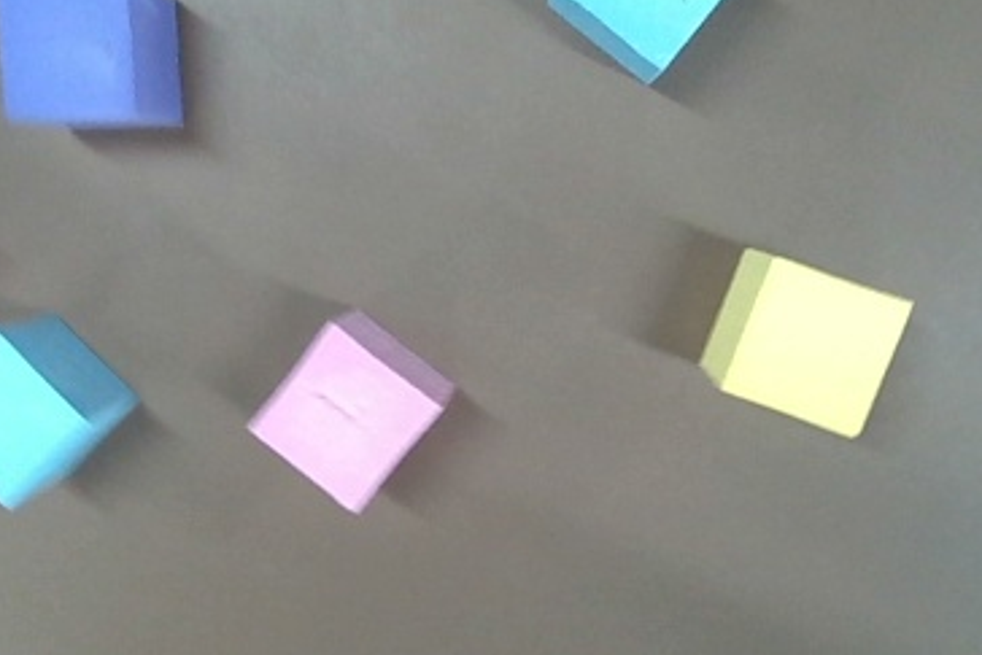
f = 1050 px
1. The purple block located at (84, 36): which way does the small pink matte foam cube located at (362, 400) have to move to get there, right or left?
A) left
B) right
A
2. Using the small pink matte foam cube located at (362, 400) as the anchor, which vertical direction in the image is the purple block located at (84, 36)? Select up or down.
A) down
B) up
B
3. To place the purple block located at (84, 36) at the yellow cube located at (805, 340), would a person move it down or up in the picture?
A) down
B) up
A
4. Is the small pink matte foam cube located at (362, 400) too wide to fit between gripper fingers opened all the way to 2.8 centimeters?
A) No
B) Yes
B
5. The purple block located at (84, 36) is the destination. Which way should the yellow cube located at (805, 340) be pushed: left or right?
A) right
B) left
B
